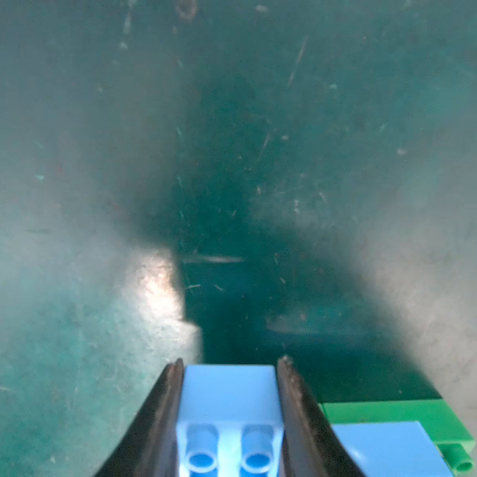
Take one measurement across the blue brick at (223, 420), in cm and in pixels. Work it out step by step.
Physical span ≈ 3.0 cm
Endpoints: (177, 420), (282, 420)
Span in the image = 282 − 177 = 105 px
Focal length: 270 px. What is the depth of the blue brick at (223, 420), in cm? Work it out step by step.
Distance = focal length × physical span ÷ span in the image = 270 × 3.0 ÷ 105 = 7.7 cm
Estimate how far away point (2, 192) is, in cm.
8.5
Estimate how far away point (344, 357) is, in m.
0.122
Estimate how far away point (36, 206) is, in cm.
8.7
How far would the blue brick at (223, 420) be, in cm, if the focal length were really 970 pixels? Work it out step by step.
Distance = focal length × physical span ÷ span in the image = 970 × 3.0 ÷ 105 = 27.7 cm
